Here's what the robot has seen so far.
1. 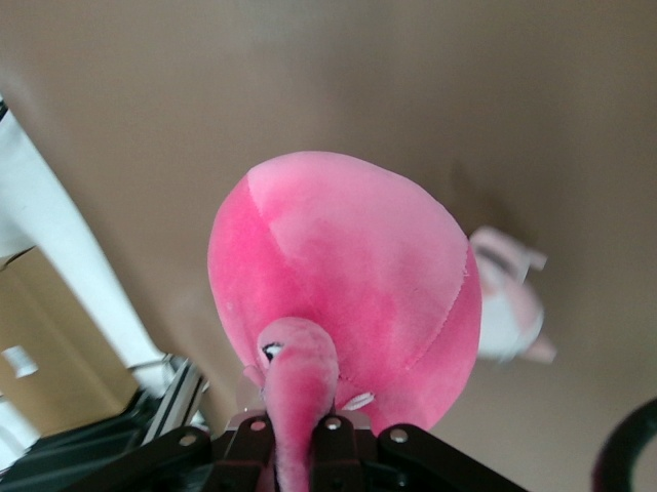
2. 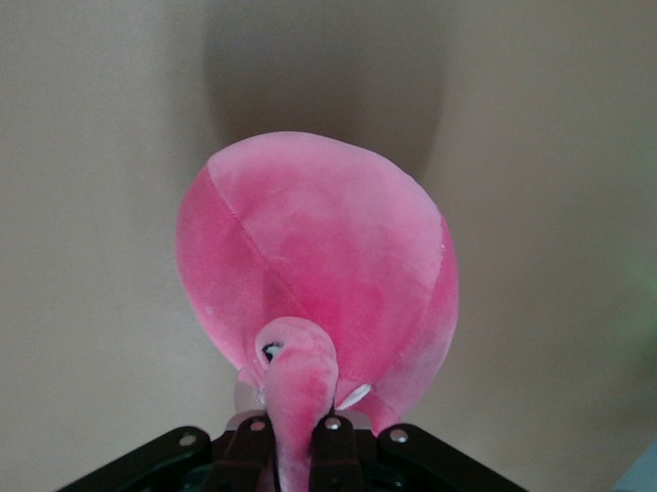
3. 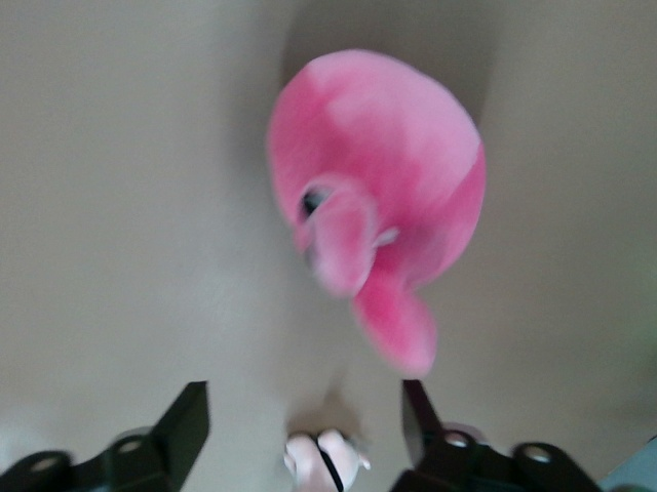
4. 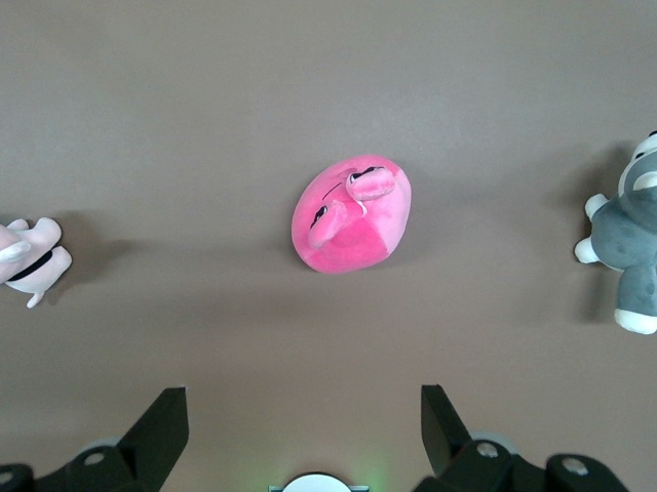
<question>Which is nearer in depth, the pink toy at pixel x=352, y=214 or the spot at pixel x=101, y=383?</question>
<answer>pink toy at pixel x=352, y=214</answer>
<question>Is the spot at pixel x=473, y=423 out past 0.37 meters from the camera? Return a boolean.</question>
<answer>true</answer>
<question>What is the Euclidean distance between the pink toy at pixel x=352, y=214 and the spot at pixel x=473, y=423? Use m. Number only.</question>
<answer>0.472</answer>
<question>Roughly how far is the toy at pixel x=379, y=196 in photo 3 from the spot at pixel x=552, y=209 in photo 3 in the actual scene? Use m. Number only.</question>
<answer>0.285</answer>
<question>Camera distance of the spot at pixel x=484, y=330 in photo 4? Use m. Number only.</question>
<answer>0.671</answer>
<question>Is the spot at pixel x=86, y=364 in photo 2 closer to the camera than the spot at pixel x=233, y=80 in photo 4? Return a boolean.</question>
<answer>true</answer>
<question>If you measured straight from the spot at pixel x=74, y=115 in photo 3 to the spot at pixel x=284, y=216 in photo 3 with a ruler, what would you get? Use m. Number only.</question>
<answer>0.190</answer>
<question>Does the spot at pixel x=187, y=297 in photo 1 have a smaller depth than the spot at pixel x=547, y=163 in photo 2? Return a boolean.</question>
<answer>false</answer>
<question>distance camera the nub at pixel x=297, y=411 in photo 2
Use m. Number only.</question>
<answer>0.122</answer>
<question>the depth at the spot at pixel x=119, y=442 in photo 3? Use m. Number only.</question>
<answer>0.109</answer>
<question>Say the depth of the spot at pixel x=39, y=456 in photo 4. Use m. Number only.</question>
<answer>0.735</answer>
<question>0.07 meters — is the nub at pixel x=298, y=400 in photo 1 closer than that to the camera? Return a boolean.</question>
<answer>false</answer>
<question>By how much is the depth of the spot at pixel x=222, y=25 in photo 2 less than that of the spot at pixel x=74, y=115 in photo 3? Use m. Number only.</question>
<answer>0.057</answer>
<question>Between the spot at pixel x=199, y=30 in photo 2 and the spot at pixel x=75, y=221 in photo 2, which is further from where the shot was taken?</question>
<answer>spot at pixel x=75, y=221 in photo 2</answer>
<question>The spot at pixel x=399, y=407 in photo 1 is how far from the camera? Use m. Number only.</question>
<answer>0.171</answer>
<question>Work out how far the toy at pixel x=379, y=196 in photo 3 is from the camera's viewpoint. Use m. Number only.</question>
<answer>0.224</answer>
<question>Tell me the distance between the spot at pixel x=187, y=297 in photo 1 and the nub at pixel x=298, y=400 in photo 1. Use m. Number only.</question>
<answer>0.532</answer>
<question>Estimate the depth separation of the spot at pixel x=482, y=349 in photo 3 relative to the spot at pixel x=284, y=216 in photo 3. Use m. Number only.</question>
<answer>0.169</answer>
